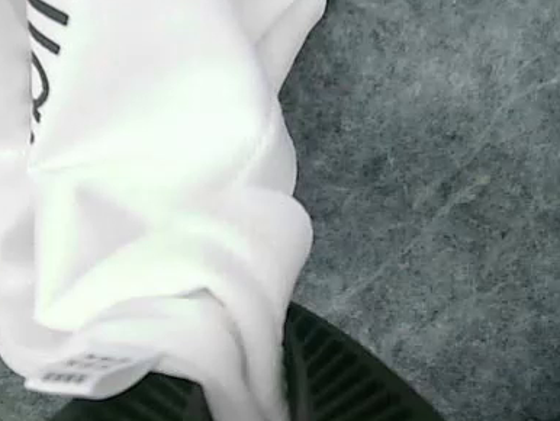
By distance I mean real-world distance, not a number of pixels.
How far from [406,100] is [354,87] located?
1.6cm

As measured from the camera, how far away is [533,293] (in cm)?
21.0

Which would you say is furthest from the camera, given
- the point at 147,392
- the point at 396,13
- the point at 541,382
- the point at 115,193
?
the point at 541,382

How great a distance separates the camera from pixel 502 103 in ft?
0.61

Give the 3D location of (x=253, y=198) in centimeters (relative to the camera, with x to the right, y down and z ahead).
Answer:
(-0.5, -0.2, 12.8)

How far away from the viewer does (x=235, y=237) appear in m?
0.12

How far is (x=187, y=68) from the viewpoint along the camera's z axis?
0.13 metres

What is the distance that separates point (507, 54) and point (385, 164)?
1.78 inches

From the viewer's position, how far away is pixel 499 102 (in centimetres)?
18.7

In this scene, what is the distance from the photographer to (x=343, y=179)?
194 millimetres

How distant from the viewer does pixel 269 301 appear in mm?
121

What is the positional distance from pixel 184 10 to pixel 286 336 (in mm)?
66

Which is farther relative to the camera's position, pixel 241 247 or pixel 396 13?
pixel 396 13

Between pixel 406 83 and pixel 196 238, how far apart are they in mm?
91

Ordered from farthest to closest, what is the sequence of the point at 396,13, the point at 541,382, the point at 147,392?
the point at 541,382
the point at 396,13
the point at 147,392

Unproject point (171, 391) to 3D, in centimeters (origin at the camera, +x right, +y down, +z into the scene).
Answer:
(-1.7, 2.8, 10.4)

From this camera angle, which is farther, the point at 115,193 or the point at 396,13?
the point at 396,13

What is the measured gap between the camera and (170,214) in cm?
12.7

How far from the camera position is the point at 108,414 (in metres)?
0.10

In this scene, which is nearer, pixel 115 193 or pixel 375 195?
pixel 115 193

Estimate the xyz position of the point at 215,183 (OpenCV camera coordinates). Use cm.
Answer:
(-1.3, -0.5, 12.8)

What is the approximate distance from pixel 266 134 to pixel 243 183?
1.1cm
